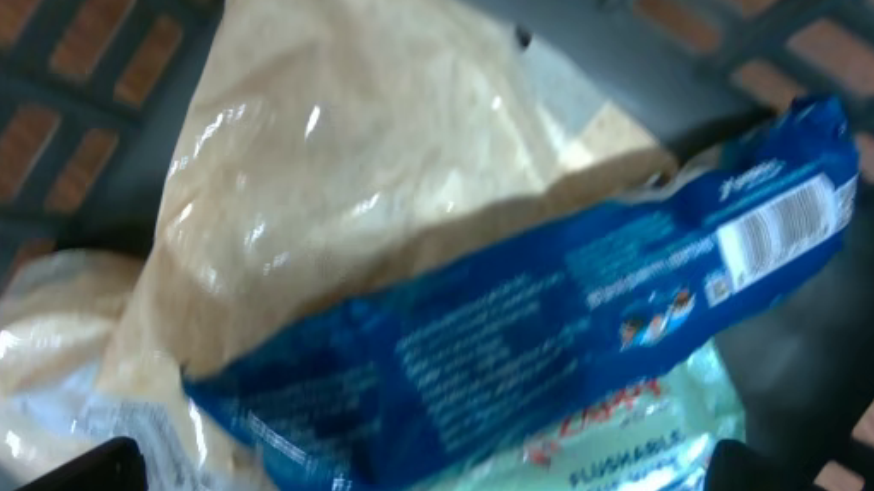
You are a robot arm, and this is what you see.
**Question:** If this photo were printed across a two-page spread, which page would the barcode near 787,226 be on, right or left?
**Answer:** right

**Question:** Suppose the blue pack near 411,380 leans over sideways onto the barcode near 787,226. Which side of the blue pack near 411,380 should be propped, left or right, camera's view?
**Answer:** right

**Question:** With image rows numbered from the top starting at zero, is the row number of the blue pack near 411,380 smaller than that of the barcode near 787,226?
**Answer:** no

